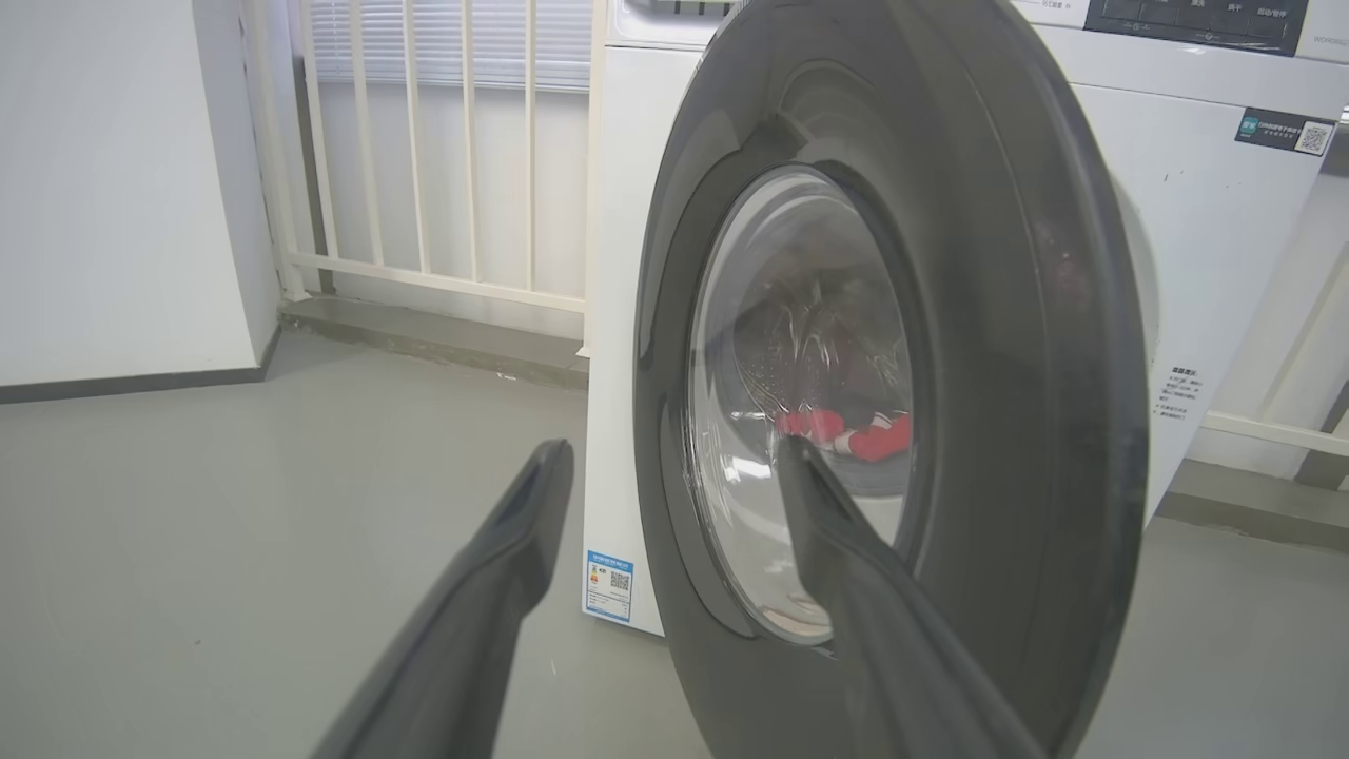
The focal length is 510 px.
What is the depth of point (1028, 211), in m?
0.126
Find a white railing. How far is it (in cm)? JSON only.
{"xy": [531, 296], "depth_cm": 167.6}
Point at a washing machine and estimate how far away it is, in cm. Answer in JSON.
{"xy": [949, 198], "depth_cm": 14.2}
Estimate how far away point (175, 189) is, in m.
1.213
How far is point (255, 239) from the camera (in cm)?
159.0
